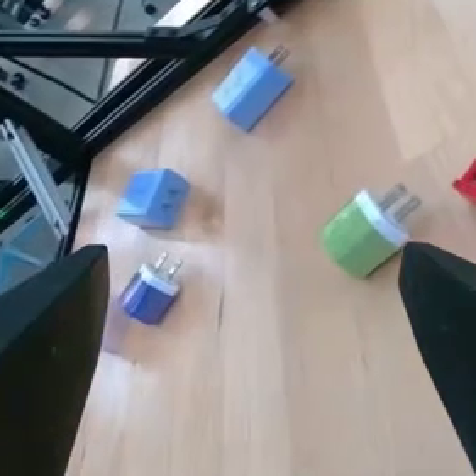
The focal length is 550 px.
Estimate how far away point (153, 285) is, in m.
0.392
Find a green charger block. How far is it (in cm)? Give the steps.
Location: (365, 236)
Edge pixels: (337, 262), (408, 192)
Apparent size = √((408 - 337)² + (262 - 192)²) = 100 px
True size ≈ 5.4 cm
Distance from the camera = focal length × true size / apparent size = 550 × 5.4 / 100 = 29.7 cm
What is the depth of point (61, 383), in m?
0.081
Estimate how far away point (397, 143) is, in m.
0.321
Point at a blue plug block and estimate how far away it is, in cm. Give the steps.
Location: (248, 94)
Edge pixels: (236, 67), (275, 101)
Apparent size = √((275 - 236)² + (101 - 67)²) = 52 px
True size ≈ 4.3 cm
Distance from the camera = focal length × true size / apparent size = 550 × 4.3 / 52 = 45.5 cm
